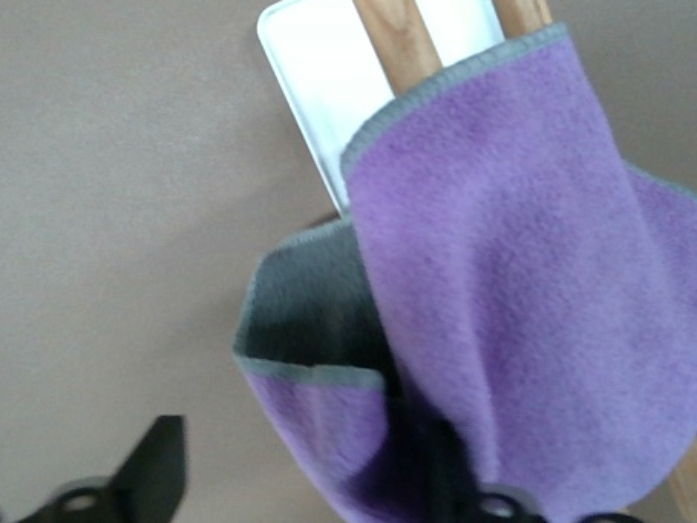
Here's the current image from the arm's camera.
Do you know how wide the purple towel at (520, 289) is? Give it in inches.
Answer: ~5.1 in
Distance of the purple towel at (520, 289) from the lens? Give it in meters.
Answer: ~0.146 m
